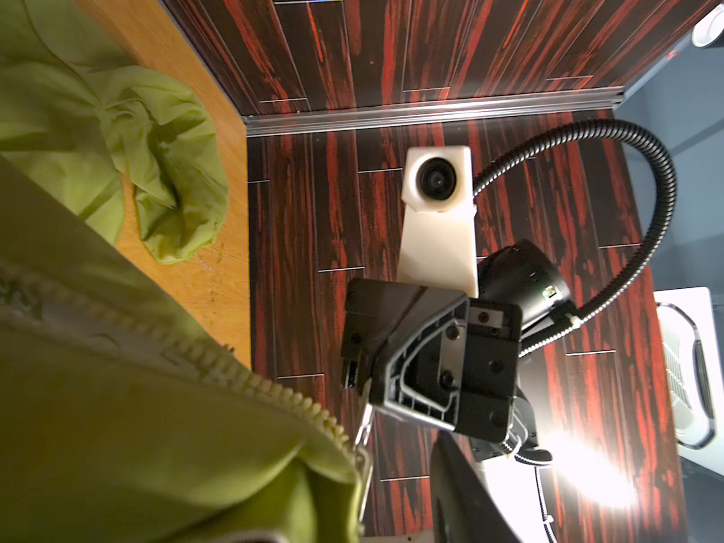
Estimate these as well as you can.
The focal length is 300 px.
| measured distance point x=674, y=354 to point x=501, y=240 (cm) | 204.0 |
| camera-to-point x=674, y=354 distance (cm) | 181.6 |
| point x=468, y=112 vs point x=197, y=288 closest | point x=197, y=288 |
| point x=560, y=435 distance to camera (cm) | 65.9 |
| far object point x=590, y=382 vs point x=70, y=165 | point x=590, y=382 |
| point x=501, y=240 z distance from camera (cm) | 72.1 |
